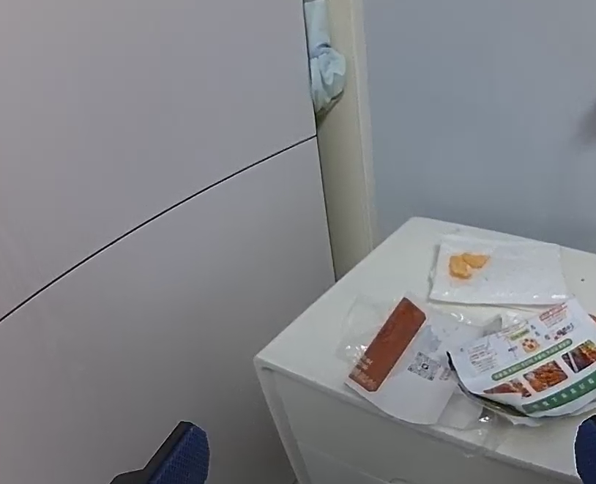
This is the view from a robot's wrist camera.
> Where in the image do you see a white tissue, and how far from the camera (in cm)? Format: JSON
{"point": [505, 272], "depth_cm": 44.0}
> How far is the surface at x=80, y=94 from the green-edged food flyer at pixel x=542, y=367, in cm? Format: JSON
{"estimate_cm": 46.4}
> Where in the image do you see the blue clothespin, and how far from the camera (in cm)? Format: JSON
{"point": null, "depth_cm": null}
